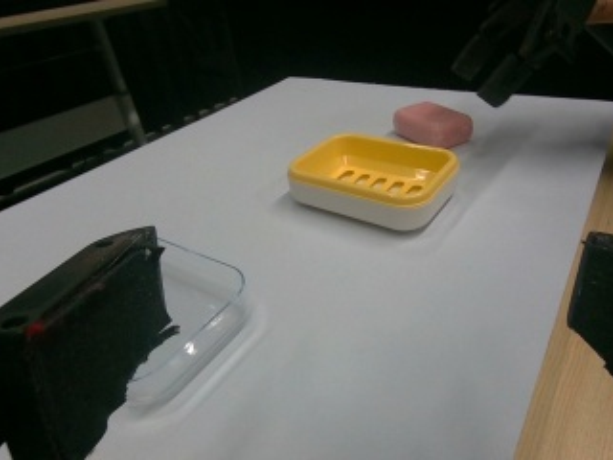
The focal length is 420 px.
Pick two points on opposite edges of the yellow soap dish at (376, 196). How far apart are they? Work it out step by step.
Real size ~ 13.8 cm
Edge pixels: (289, 165), (451, 194)
Apparent size = sqrt((451 - 289)**2 + (194 - 165)**2) = 165 px
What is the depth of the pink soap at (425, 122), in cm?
46.8
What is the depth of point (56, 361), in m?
0.059
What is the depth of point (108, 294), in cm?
7.1
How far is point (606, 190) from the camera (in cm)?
35.2
